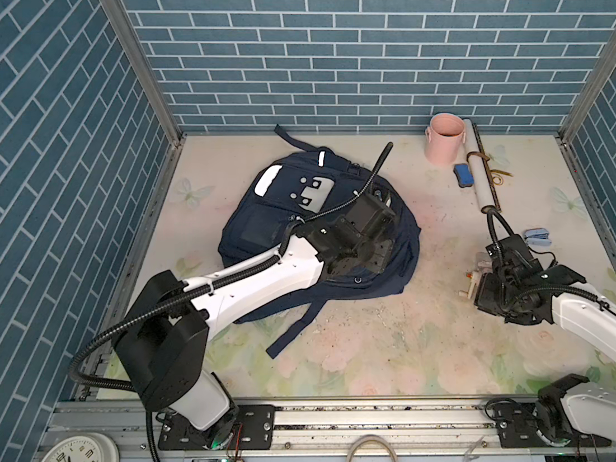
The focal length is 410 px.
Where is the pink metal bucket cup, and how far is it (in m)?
(445, 135), 1.091 m
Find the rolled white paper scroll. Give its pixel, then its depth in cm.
(487, 203), 103.7 cm
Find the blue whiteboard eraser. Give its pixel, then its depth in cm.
(465, 178), 112.2 cm
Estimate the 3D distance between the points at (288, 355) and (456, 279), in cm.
40.3
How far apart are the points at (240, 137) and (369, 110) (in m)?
0.405
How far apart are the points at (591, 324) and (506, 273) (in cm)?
16.7
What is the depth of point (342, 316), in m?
0.887
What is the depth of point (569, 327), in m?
0.583
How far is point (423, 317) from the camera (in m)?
0.891
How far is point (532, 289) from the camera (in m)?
0.622
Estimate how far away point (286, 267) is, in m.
0.532
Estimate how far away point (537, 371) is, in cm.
82.4
